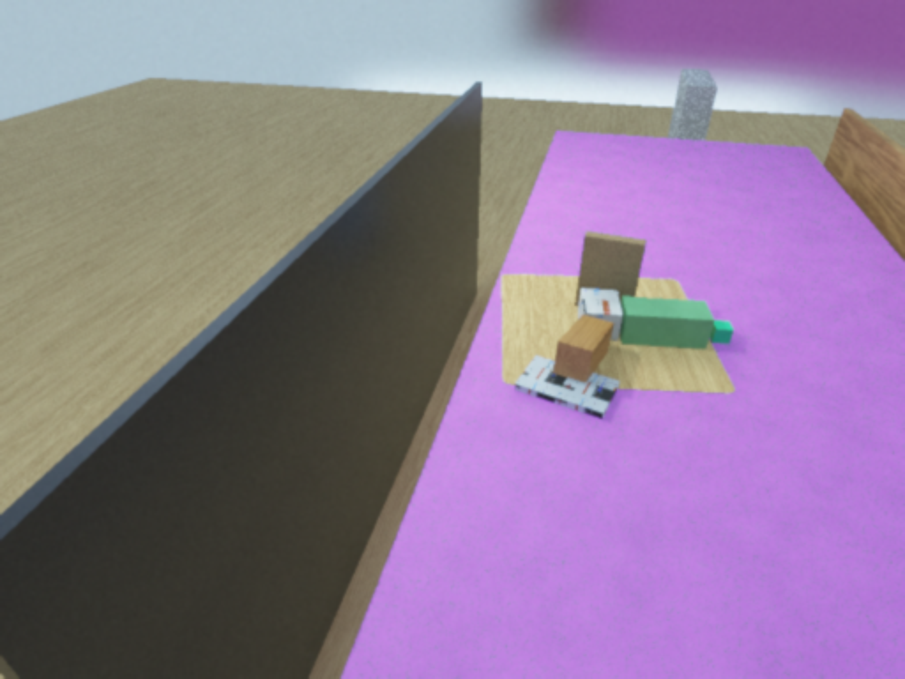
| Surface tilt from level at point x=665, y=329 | 90° |
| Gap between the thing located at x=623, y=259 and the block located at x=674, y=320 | 27 mm |
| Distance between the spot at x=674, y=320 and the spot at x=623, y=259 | 122 mm |
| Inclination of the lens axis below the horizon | 34° |
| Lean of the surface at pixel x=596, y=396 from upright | 90° |
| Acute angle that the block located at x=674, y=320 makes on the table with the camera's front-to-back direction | 84° |
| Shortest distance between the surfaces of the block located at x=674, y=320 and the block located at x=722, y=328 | 14 mm |
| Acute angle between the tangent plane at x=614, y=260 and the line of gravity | 0° |
